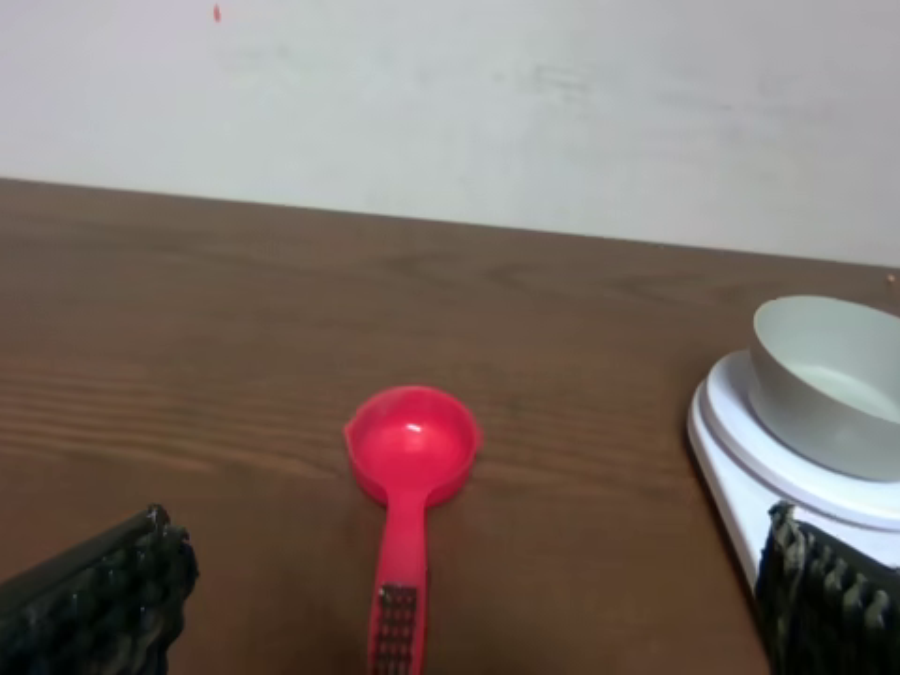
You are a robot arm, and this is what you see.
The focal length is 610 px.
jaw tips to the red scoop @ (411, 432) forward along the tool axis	8.0 inches.
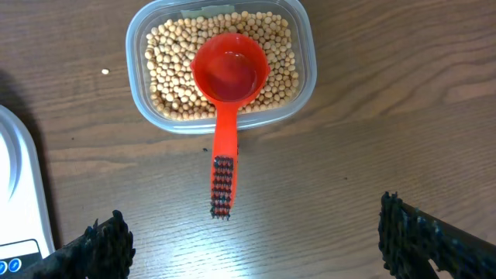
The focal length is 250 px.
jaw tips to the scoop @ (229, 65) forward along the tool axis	6.3 inches.
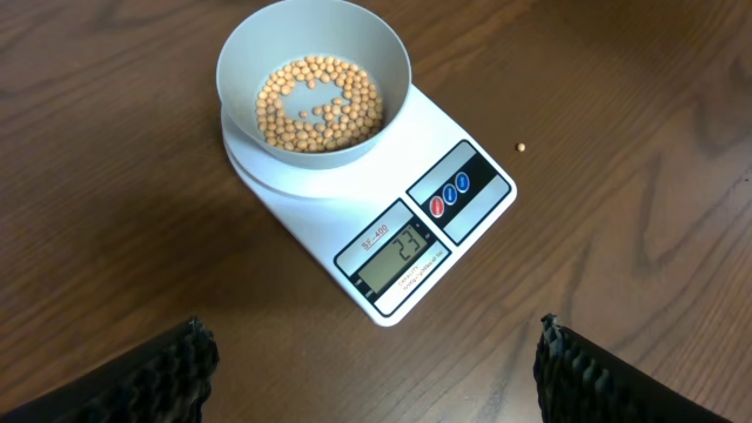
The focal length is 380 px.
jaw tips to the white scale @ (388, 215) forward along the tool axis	6.9 inches.
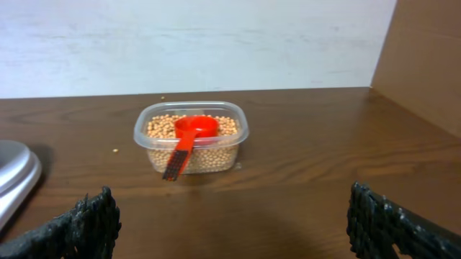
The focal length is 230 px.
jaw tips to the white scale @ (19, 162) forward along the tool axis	7.4 inches.
